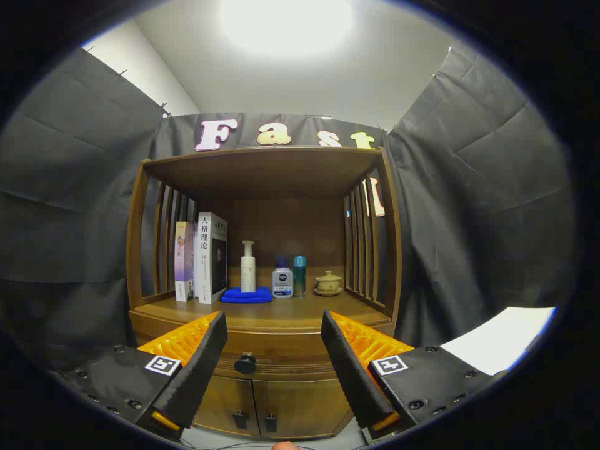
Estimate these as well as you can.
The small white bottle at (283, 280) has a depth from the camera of 55.1 cm.
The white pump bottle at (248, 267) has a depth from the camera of 55.6 cm.
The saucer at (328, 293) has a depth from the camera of 56.2 cm.
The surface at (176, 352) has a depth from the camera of 7.1 cm.
